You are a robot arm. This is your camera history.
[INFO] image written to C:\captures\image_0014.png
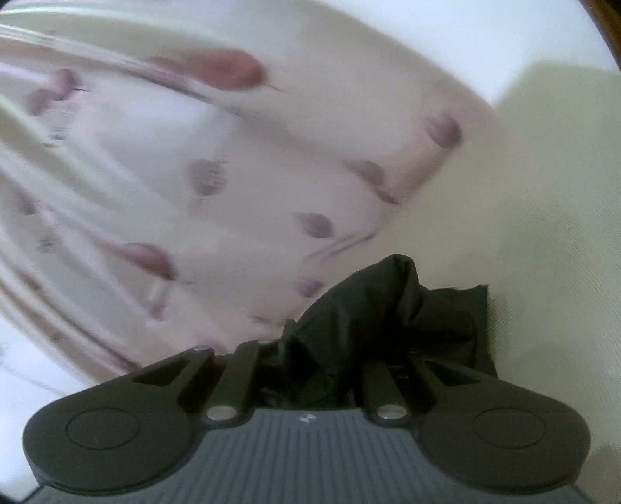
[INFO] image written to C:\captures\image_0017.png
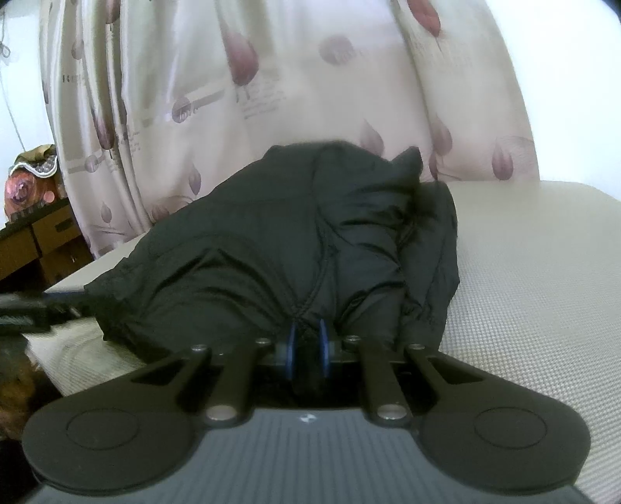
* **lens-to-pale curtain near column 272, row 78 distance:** 0.537 meters.
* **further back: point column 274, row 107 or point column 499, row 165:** Point column 274, row 107.
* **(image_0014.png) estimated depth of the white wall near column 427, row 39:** 0.311 meters.
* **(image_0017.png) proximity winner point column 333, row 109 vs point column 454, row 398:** Point column 454, row 398.
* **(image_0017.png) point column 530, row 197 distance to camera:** 0.371 meters.
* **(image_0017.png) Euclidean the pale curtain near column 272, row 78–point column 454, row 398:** 0.661 meters.
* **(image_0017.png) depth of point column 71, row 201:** 0.840 meters.
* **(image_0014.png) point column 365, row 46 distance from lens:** 0.323 meters.
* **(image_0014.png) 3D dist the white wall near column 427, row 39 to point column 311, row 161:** 0.290 meters.
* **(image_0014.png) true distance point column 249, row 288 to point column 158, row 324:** 0.361 meters.
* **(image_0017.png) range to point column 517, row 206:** 0.351 meters.
